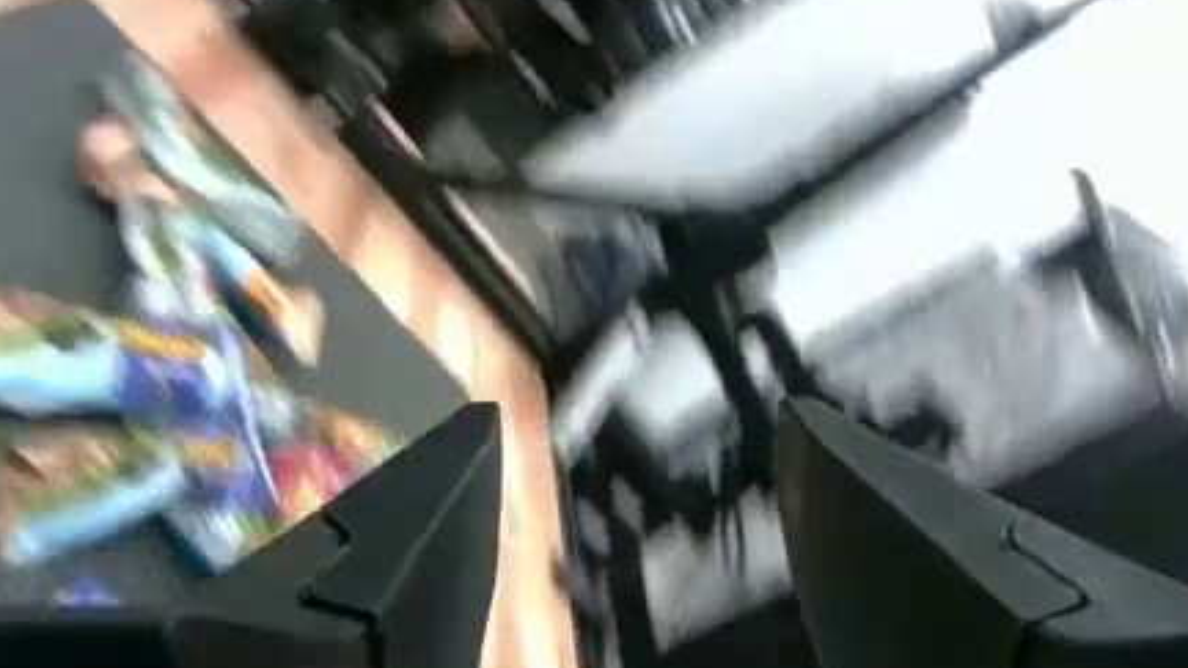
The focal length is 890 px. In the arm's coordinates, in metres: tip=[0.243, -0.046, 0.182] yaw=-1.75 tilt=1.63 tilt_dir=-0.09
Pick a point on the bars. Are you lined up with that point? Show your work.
Bars: at (64, 405)
Where the gripper would land if lowered vertically: below the picture
Gap right in the picture ~ -0.049 m
Gap up in the picture ~ 0.163 m
Picture right, in the arm's axes = (cos(yaw), sin(yaw)) = (cos(-1.75), sin(-1.75)) = (-0.178, -0.984)
Picture up, in the arm's axes = (-sin(yaw), cos(yaw)) = (0.984, -0.178)
Move = gap right * picture right + gap up * picture up = -0.049 * (-0.178, -0.984) + 0.163 * (0.984, -0.178) = (0.169, 0.019) m
Target = tip + move = (0.243, -0.046) + (0.169, 0.019) = (0.412, -0.027) m
Distance to move = sqrt(0.169**2 + 0.019**2) = 0.170 m
Lined up (within 0.02 m)? 0.170 >= 0.02, so no
